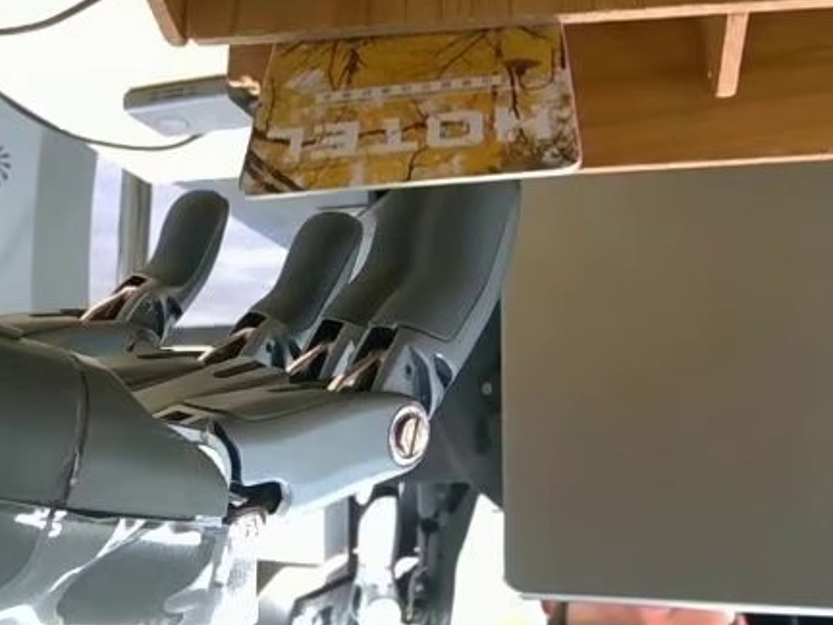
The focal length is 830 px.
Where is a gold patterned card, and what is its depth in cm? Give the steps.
Pixel: (429, 108)
Edges: (254, 121), (573, 98)
Span in pixels = sqrt((573 - 254)**2 + (121 - 98)**2) = 320 px
Physical span ~ 5.5 cm
Distance from the camera = focal length * physical span / span in pixels = 830 * 5.5 / 320 = 14.3 cm
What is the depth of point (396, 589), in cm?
191.1
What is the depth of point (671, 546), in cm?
25.7
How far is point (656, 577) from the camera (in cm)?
25.3
